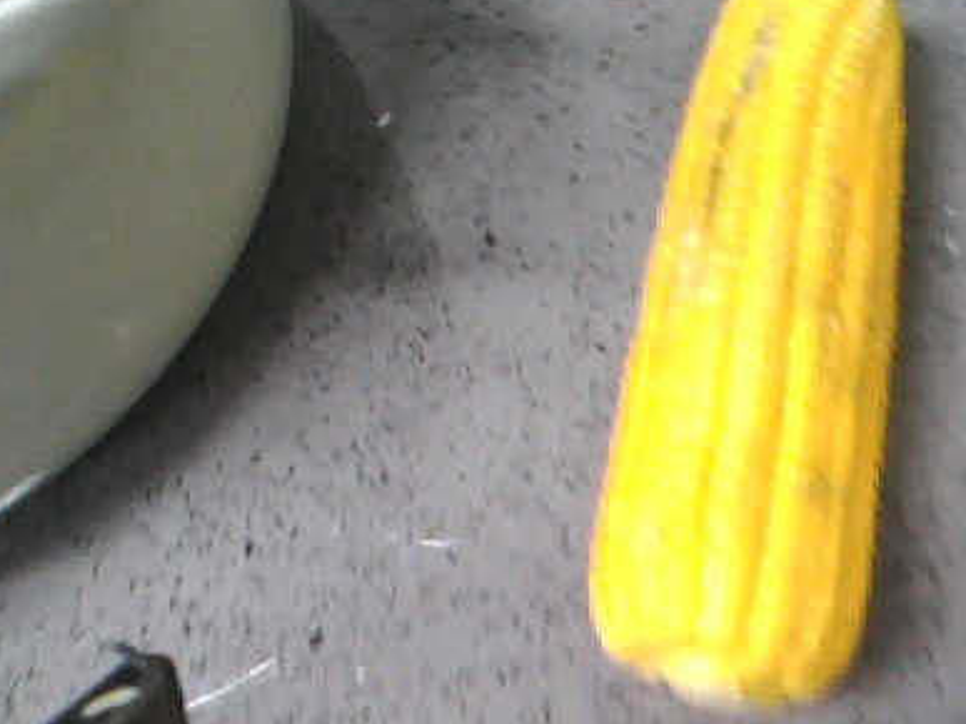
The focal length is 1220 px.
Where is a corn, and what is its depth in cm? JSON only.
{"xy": [732, 550], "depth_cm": 20.3}
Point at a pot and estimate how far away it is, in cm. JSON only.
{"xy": [33, 38], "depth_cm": 18.1}
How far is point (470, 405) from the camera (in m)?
0.277
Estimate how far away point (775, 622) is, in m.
0.202
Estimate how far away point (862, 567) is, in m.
0.216
